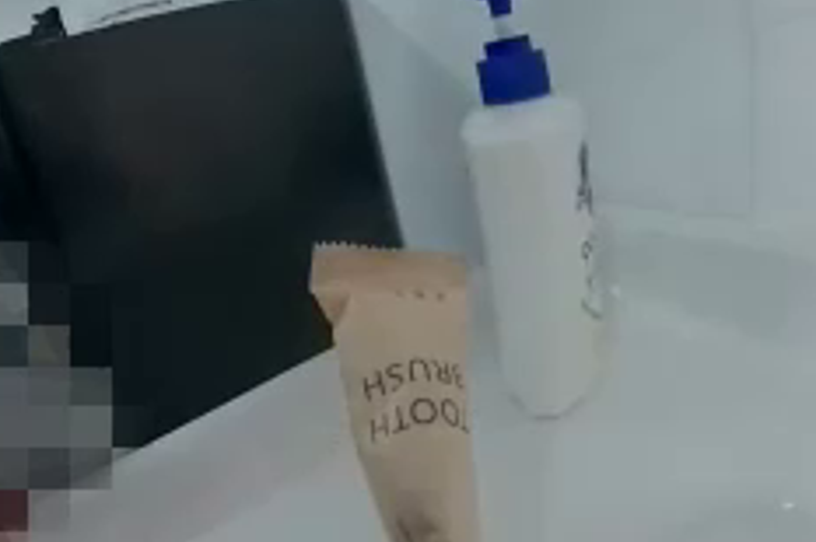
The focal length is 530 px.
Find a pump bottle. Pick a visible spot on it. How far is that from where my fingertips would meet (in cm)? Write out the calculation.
Where the fingertips would meet: pixel (416, 525), depth ≈ 10.7 cm
Pump bottle: pixel (537, 246), depth ≈ 21.9 cm
Forward = object depth − fingertip depth = 21.9 − 10.7 = 11.2 cm
Right of the fingertips ≈ 4.4 cm
Down from the fingertips ≈ -6.6 cm
Distance = √(forward² + right² + down²) = √(11.2² + 4.4² + (-6.6)²) = 13.7 cm
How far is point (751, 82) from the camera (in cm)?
24.8
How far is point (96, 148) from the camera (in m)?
0.433
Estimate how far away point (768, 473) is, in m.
0.185
